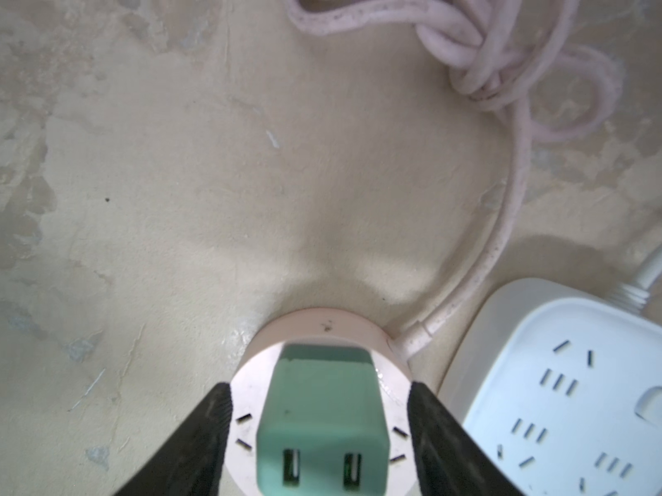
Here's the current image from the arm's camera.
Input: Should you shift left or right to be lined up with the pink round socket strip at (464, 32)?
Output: right
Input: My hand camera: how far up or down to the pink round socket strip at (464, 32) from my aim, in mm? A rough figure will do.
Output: 106 mm up
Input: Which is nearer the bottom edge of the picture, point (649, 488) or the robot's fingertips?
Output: point (649, 488)
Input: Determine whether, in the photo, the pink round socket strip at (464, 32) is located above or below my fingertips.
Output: above
